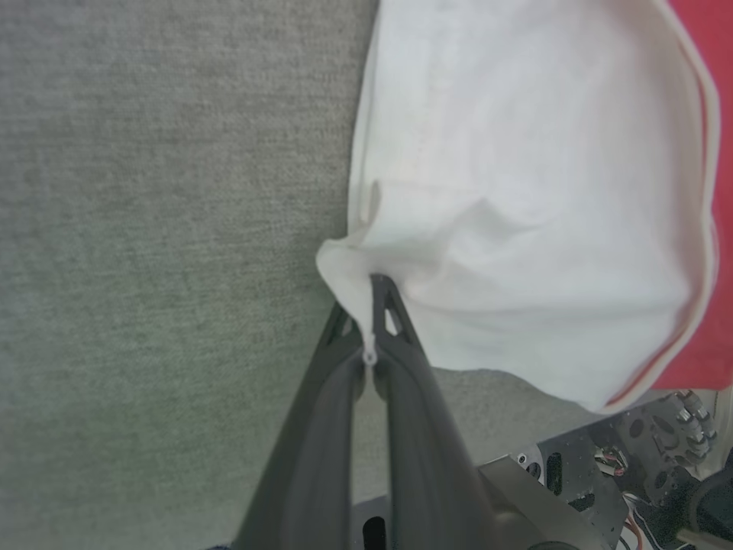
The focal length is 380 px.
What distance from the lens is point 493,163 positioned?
0.106 m

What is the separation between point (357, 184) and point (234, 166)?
0.097 ft

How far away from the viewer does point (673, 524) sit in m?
0.500

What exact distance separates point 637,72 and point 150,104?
0.142 metres

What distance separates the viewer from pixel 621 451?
0.457m

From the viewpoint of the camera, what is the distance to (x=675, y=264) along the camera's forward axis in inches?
5.51

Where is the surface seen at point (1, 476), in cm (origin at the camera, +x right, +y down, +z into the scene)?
(-9.0, 5.0, 8.5)

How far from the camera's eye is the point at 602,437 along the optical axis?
452mm

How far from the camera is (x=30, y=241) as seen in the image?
0.242ft

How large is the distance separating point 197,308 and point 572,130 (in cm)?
12.0

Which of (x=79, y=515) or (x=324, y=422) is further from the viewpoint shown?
(x=79, y=515)

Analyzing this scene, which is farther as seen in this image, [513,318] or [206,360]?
[513,318]

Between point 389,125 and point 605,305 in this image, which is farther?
point 605,305

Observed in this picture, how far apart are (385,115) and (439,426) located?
70mm

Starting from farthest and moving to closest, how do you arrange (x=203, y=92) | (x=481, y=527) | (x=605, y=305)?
1. (x=605, y=305)
2. (x=203, y=92)
3. (x=481, y=527)

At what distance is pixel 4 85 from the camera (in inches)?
2.57

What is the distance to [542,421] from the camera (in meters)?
0.151

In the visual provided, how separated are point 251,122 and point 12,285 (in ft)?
0.205

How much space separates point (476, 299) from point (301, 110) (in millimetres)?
72

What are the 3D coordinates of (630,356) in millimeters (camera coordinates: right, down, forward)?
(102, 32, 147)

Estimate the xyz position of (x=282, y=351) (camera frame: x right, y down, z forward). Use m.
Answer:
(-0.023, 0.020, 0.101)

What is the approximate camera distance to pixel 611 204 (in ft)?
0.413

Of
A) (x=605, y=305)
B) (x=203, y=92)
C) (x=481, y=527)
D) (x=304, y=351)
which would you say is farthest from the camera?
(x=605, y=305)
